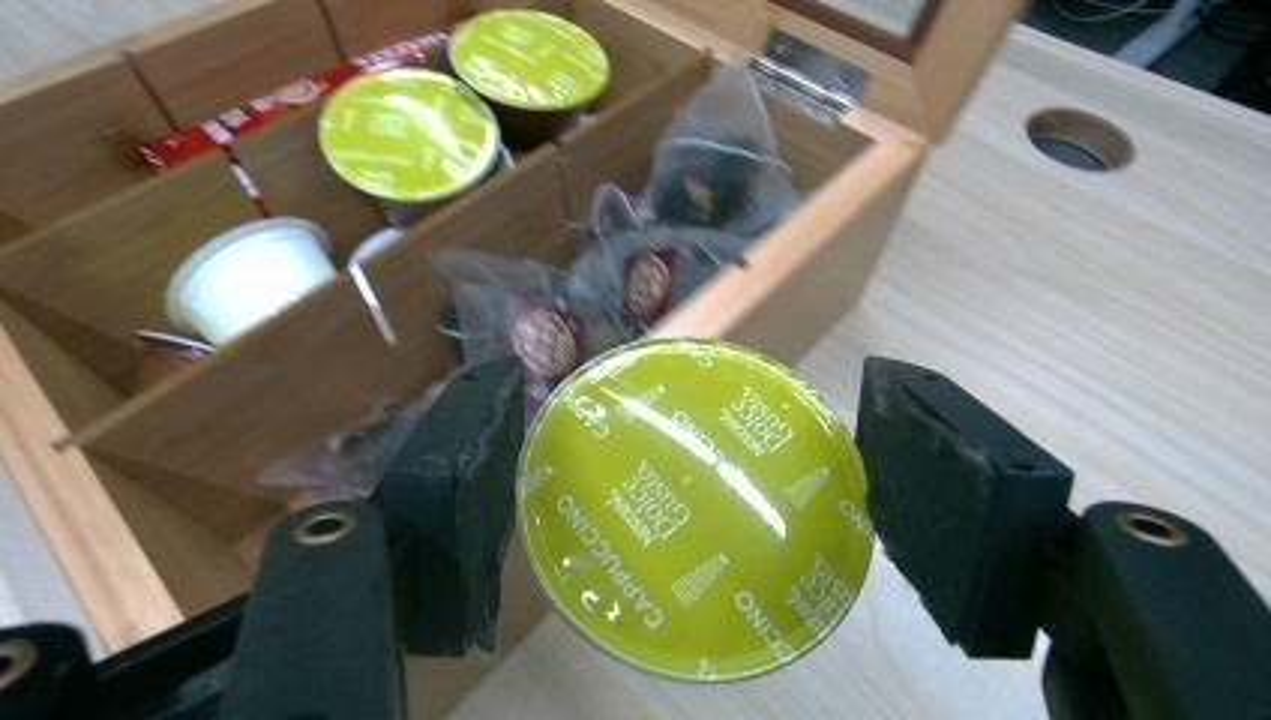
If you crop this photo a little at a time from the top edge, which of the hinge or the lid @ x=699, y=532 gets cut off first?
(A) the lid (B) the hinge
(B) the hinge

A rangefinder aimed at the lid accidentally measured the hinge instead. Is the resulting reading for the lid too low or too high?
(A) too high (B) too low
(A) too high

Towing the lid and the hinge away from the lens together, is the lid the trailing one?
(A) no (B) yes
(B) yes

